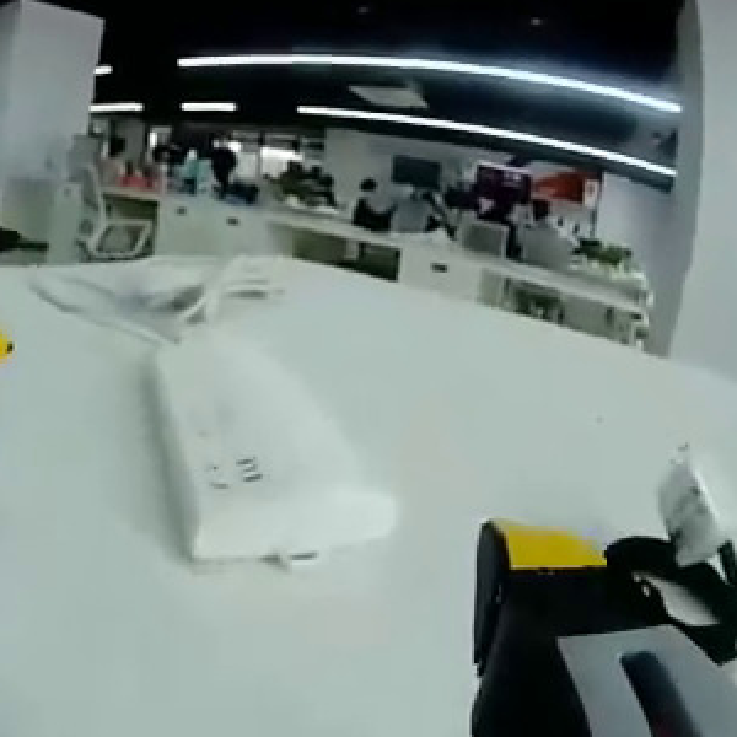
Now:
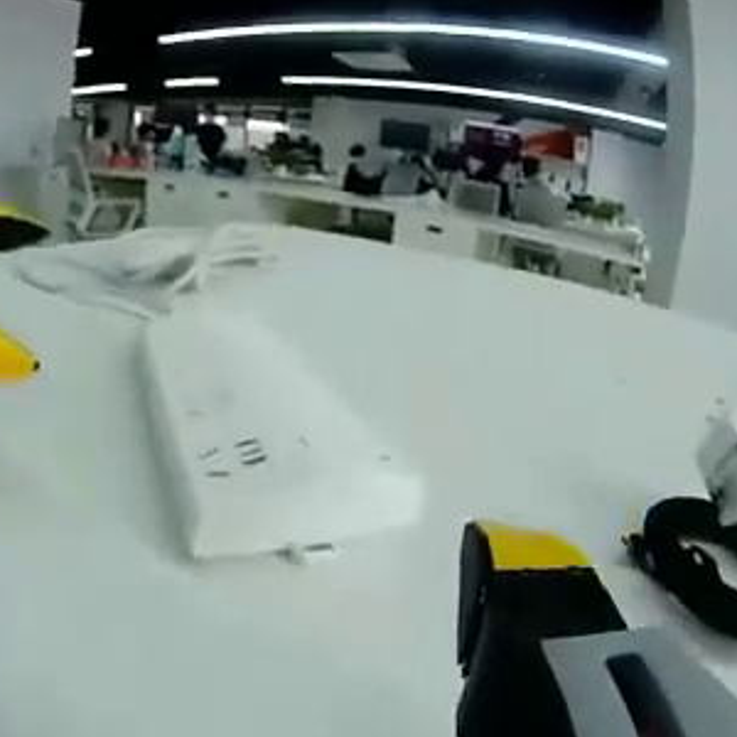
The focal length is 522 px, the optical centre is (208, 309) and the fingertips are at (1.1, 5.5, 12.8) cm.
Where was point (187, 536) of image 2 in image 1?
[188, 544]
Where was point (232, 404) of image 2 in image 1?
[232, 423]
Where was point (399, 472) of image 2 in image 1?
[382, 492]
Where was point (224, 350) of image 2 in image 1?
[229, 374]
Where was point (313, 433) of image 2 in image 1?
[306, 454]
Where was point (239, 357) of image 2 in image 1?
[242, 381]
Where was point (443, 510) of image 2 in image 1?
[422, 528]
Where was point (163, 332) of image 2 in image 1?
[172, 358]
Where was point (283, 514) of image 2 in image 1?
[276, 525]
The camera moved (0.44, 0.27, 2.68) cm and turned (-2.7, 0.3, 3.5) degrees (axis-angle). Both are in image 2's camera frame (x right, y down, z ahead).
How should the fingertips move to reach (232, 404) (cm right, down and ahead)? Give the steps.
In image 1: (232, 423)
Lens distortion: small
Corrected for the turn = (232, 423) rotated by (2.7, -0.3, -3.5) degrees = (235, 396)
Disparity in y = 396 − 404 = -8 px, too small to triangulate
Depth ≈ 23.7 cm
Right of the camera = (x − centre x) × depth ÷ focal length = (232 − 208) × 23.7 ÷ 522 = 1.1 cm
Down from the camera = (y − centre y) × depth ÷ focal length = (404 − 309) × 23.7 ÷ 522 = 4.3 cm
Offset = (right, down, depth) − fingertips = (1.1, 4.3, 23.7) − (1.1, 5.5, 12.8) = (0.0, -1.2, 10.9) cm
Is that point where the fingertips would close? no
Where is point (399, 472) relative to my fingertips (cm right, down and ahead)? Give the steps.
In image 1: (382, 492)
Lens distortion: too large to triangulate
Depth ≈ 18.8 cm
Right of the camera ≈ 7.5 cm
Down from the camera ≈ 6.4 cm
Offset = (right, down, depth) − fingertips = (7.5, 6.4, 18.8) − (1.1, 5.5, 12.8) = (6.4, 0.9, 6.0) cm
Is that point where the fingertips would close? no
